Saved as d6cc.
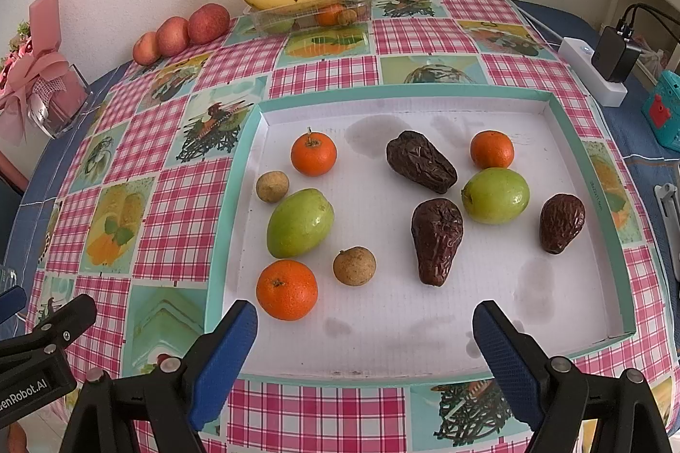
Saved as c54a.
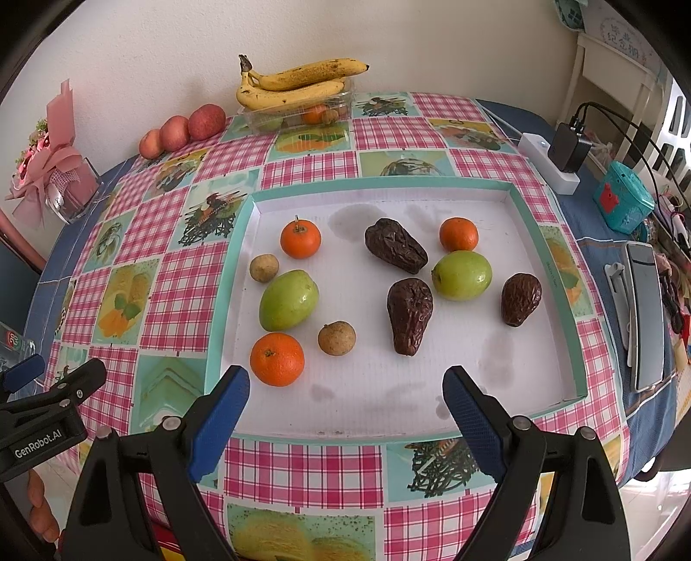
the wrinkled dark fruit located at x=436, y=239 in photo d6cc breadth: 3.1 cm
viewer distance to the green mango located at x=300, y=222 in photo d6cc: 18.5 cm
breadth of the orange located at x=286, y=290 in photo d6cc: 3.9 cm
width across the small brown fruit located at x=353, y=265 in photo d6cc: 2.7 cm
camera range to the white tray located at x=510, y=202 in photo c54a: 24.1 cm
